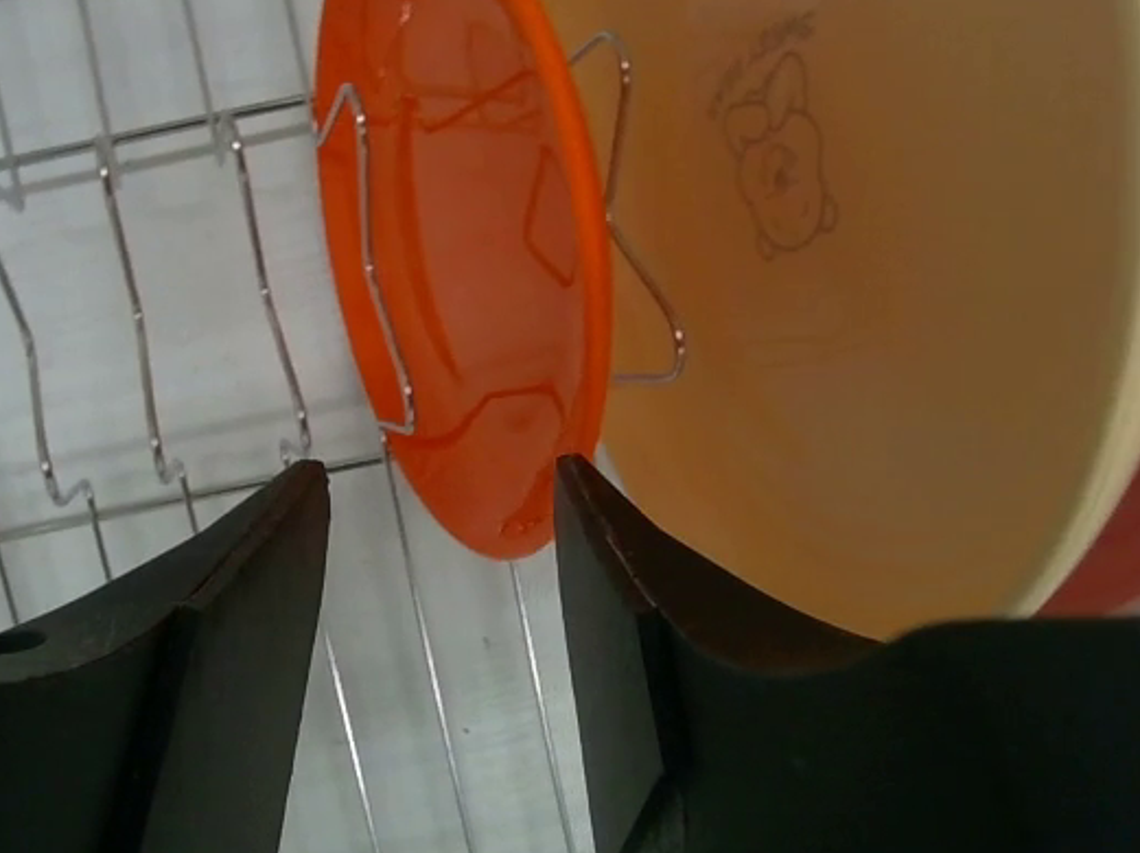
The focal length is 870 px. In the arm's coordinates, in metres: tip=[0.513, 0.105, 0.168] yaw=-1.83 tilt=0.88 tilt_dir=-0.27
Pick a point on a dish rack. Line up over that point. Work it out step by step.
Dish rack: pixel (68, 318)
Where the gripper would land: (449, 439)
Gap right in the picture ~ -0.124 m
Gap up in the picture ~ 0.036 m
Picture right, in the arm's axes = (cos(yaw), sin(yaw)) = (cos(-1.83), sin(-1.83)) = (-0.256, -0.967)
Picture up, in the arm's axes = (-sin(yaw), cos(yaw)) = (0.967, -0.256)
Move = gap right * picture right + gap up * picture up = -0.124 * (-0.256, -0.967) + 0.036 * (0.967, -0.256) = (0.067, 0.111) m
Target = tip + move = (0.513, 0.105) + (0.067, 0.111) = (0.580, 0.216) m
Distance to move = sqrt(0.067**2 + 0.111**2) = 0.130 m
Lined up before the move (within 0.02 m)? 0.130 >= 0.02, so no
